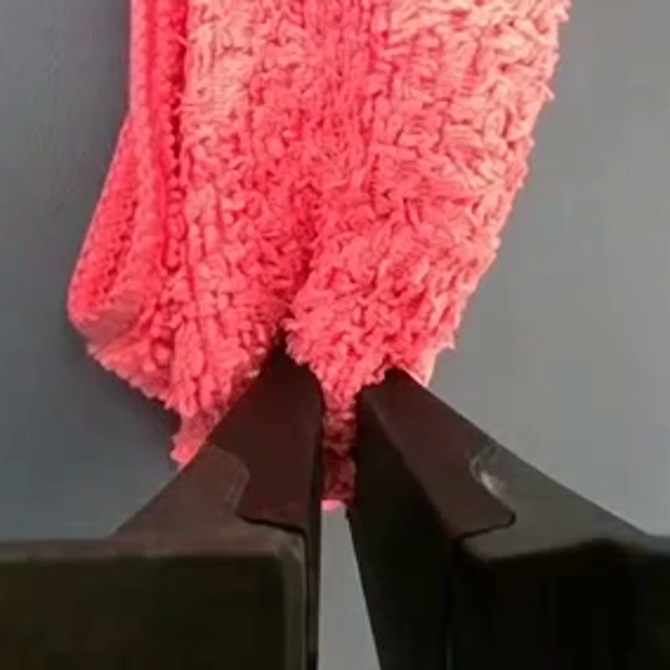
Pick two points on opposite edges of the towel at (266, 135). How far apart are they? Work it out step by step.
Physical size ≈ 5.8 cm
Edges: (125, 117), (527, 170)
Size in pixels = √((527 − 125)² + (170 − 117)²) = 405 px
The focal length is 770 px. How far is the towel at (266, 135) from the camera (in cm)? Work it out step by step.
Depth = focal length × physical size ÷ size in pixels = 770 × 5.8 ÷ 405 = 11.0 cm
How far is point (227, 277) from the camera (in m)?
0.105
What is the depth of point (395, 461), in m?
0.074
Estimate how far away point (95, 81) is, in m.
0.113
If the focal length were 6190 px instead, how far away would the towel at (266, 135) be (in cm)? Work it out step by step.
Depth = focal length × physical size ÷ size in pixels = 6190 × 5.8 ÷ 405 = 88.6 cm
